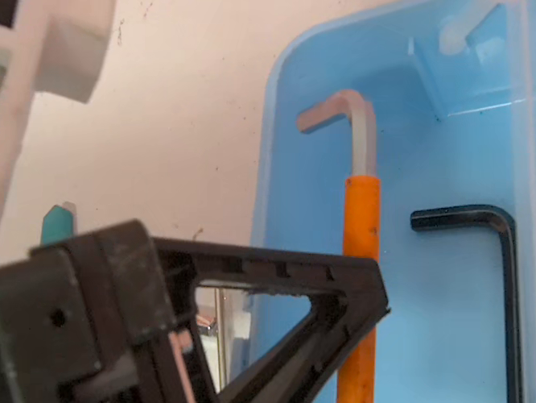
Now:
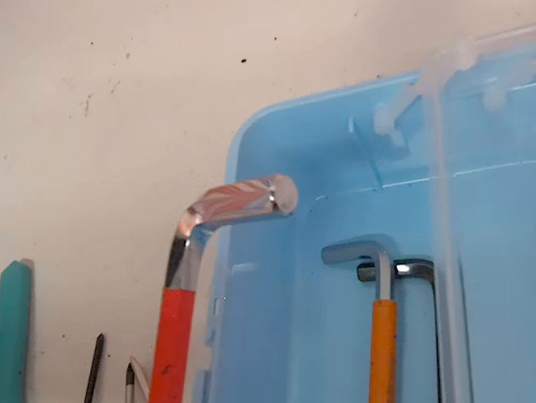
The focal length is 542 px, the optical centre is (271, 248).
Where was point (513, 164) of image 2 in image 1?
out of view
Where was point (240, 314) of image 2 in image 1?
hidden
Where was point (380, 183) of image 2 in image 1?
[442, 113]
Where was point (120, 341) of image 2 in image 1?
hidden
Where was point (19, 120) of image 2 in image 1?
hidden
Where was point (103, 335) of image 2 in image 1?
hidden
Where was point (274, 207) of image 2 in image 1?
moved
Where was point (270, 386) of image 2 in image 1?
hidden
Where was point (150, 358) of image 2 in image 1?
hidden
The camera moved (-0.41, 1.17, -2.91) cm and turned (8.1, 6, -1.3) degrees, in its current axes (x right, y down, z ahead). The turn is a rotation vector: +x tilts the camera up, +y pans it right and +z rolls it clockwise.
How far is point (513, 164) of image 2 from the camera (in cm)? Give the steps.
Same point in image 1: out of view, so can't triangulate
Depth ≈ 26.9 cm
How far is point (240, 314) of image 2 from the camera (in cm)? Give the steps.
Same point in image 1: hidden, so can't triangulate
Depth ≈ 23.7 cm
